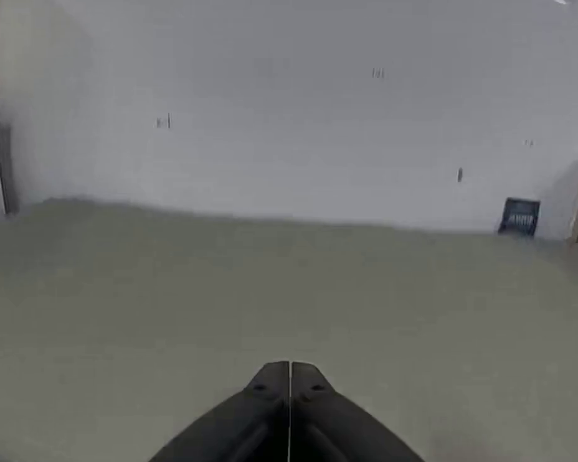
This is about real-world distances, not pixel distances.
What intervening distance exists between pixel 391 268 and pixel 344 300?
0.200 m

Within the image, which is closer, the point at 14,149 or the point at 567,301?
the point at 567,301

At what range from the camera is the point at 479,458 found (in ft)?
1.094

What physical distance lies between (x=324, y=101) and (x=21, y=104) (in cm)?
104.6

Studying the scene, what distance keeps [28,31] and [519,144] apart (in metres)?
1.754

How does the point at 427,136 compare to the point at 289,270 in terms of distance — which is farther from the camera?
the point at 427,136

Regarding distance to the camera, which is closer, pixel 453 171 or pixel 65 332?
pixel 65 332

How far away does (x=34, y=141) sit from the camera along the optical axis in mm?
1004

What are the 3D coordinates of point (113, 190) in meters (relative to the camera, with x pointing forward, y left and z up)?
(1.077, 0.582, 0.130)

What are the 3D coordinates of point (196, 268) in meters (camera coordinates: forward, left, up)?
(0.739, 0.198, -0.080)

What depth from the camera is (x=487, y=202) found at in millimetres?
1120

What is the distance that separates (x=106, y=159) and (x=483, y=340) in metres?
1.145

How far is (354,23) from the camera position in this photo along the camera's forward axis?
2.973 ft

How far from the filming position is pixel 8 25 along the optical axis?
2.754 ft

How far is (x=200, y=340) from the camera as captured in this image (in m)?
0.520

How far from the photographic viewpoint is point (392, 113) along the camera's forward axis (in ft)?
3.308

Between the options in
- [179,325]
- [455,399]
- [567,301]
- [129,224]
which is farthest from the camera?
[129,224]

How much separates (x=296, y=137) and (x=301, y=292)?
53.1 centimetres

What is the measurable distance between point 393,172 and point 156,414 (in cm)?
94.9

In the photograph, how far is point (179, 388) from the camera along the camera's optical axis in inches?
16.71

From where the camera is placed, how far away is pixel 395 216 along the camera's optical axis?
3.701ft

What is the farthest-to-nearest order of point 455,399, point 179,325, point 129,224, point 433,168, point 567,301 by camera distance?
point 433,168 → point 129,224 → point 567,301 → point 179,325 → point 455,399

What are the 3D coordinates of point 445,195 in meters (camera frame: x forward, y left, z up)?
(1.106, -0.523, 0.116)
